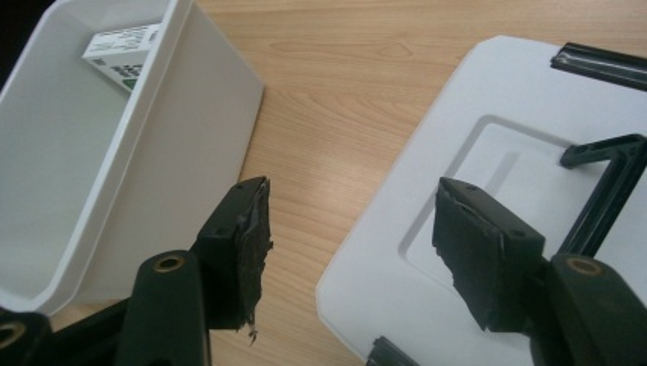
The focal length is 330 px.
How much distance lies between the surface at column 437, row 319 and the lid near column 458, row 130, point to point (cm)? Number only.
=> 12.0
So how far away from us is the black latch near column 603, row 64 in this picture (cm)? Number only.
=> 19.8
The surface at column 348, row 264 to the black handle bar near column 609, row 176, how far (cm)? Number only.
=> 14.3
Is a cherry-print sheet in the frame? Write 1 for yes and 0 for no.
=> 0
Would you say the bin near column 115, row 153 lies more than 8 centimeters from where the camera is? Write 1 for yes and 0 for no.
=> 1
